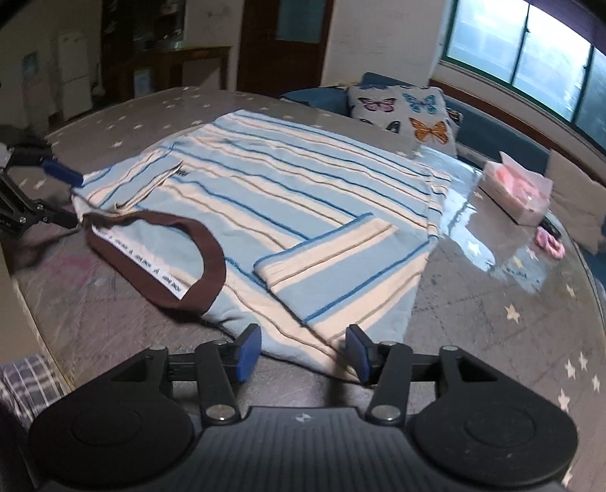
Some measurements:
the camera and the spot at pixel [102, 310] less than 300mm apart? (yes/no)
yes

How far off is the spot at pixel [149, 123] from whoever took this picture? No need to be exact.
about 465mm

How far does the camera sit from the spot at pixel [419, 325]? No need to be exact.
about 201mm

Compare the spot at pixel [380, 206] with the spot at pixel [185, 306]: which one is closer to the camera?
the spot at pixel [185, 306]

How far off is the spot at pixel [275, 59] from whoever took this picture? No need to be exact.
about 2046mm

What's the camera's distance to the spot at pixel [240, 69]? No need to be exact.
about 2082mm

